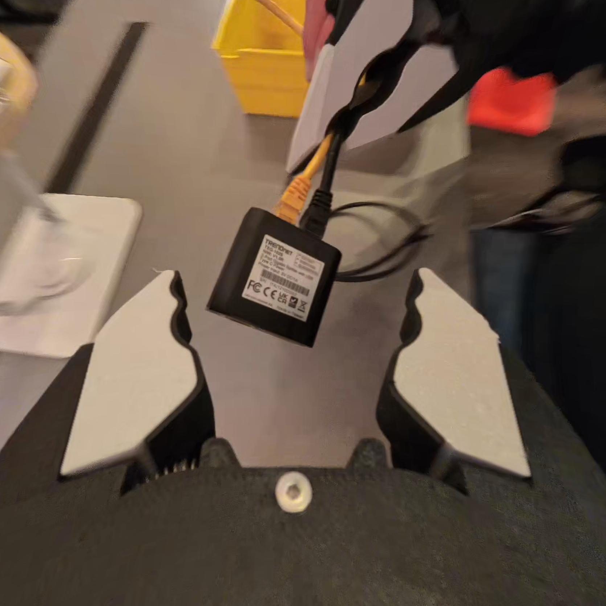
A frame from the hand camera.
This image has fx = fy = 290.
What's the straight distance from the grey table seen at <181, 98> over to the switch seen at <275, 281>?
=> They're about 512 millimetres apart.
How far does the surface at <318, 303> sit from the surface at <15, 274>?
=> Somewhere around 463 millimetres.
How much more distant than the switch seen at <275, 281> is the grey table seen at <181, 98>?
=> Just about 337 millimetres.
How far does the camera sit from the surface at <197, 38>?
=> That's 506 millimetres.
